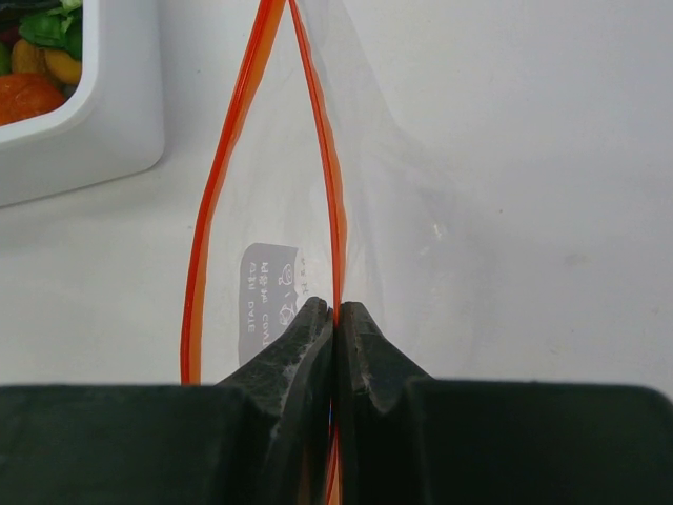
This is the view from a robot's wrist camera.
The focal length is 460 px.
Q1. Compare the depth of the spot at <350, 156> and the spot at <523, 304>. Which is farther?
A1. spot at <350, 156>

Q2. Compare the depth of the spot at <527, 377> and the spot at <297, 162>. Which is farther?
A2. spot at <297, 162>

Q3. If I'm looking through this camera, how far away is the spot at <212, 188> (inches)? Digits only.
A3. 18.3

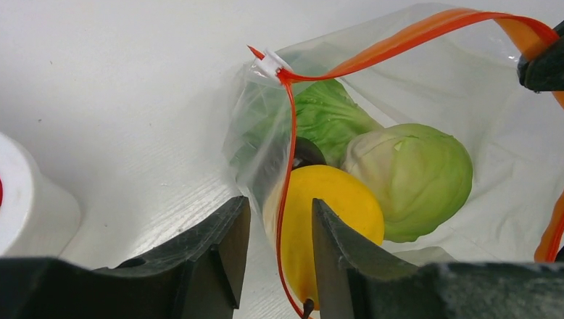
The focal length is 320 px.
Q4. Compare the depth of the spot at <190, 270> and the spot at <176, 10>. Which is farther?
A4. spot at <176, 10>

Q5. Compare the depth of the spot at <359, 191> and the spot at <198, 230>. Which is farther?
A5. spot at <359, 191>

Q6. If I'm looking through this camera, how far away is the spot at <231, 236> (inches)? Digits only.
A6. 4.2

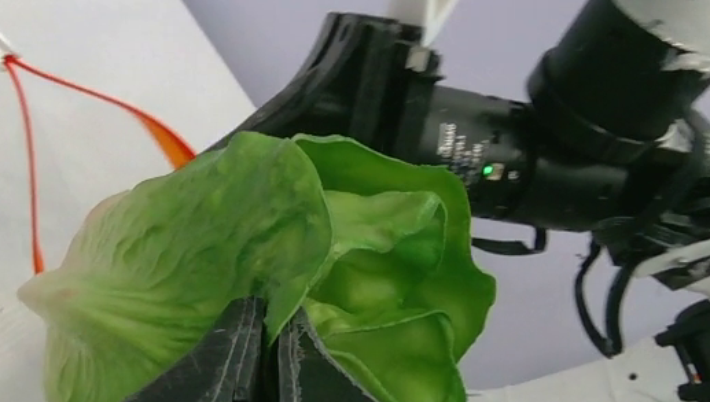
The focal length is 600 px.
Q7. Compare the depth of the spot at <635, 302> and the spot at <648, 183>. Which is farther?
A7. spot at <635, 302>

Q8. Compare the depth of the spot at <409, 40> and the spot at <3, 81>. Which is farther?
A8. spot at <3, 81>

Q9. If I'm looking through this camera, how far away is the spot at <39, 58> (inches)? Digits only.
A9. 22.4

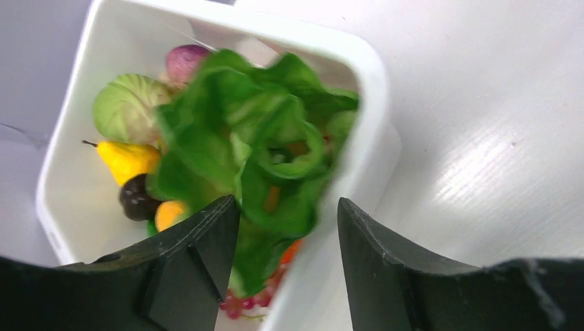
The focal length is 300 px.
Q10. Compare the depth of the spot at <514, 78> and the spot at <221, 149>. Which is farther?
A10. spot at <514, 78>

Q11. Compare the depth of the spot at <91, 237> and the spot at <325, 52>. Which is farther?
A11. spot at <91, 237>

Q12. If I'm looking through this camera, how far away is the spot at <196, 258> (inches)? Digits only.
A12. 3.5

